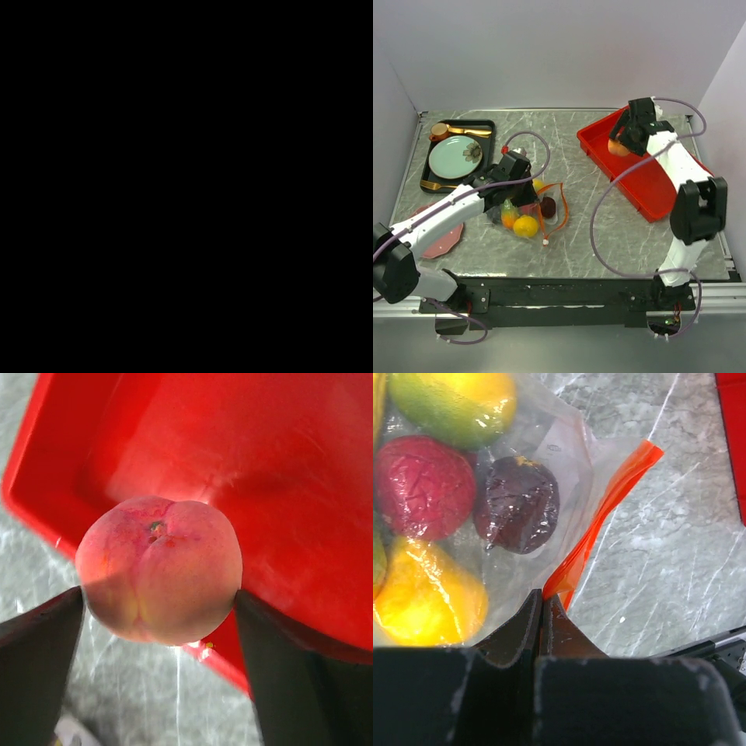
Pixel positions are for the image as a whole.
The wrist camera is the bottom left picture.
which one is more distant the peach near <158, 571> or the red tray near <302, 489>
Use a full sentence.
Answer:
Looking at the peach near <158, 571> and the red tray near <302, 489>, the one further back is the red tray.
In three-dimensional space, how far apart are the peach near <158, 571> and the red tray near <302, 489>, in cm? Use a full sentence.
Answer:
In the real scene, the peach near <158, 571> and the red tray near <302, 489> are separated by 17.9 cm, point to point.
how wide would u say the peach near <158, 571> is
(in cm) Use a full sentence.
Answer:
A grasp on the peach near <158, 571> requires a jaw opening of about 7.8 cm.
